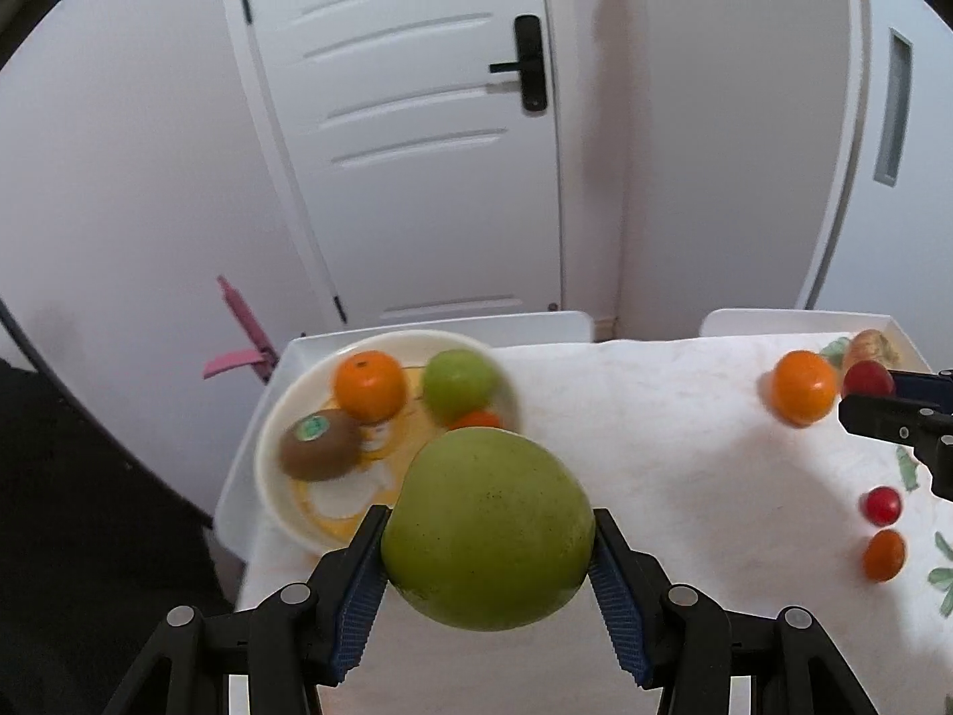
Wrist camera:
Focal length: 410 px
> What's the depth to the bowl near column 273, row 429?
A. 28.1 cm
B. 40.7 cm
A.
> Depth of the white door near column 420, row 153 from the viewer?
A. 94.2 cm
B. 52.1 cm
A.
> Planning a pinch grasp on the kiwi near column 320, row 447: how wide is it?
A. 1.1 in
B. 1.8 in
B.
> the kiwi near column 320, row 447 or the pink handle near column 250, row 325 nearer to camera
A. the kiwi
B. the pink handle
A.
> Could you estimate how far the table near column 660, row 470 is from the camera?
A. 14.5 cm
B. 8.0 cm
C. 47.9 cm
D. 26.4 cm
D.
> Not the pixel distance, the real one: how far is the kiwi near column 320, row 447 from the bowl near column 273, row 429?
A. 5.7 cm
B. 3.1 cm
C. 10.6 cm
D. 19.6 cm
A.
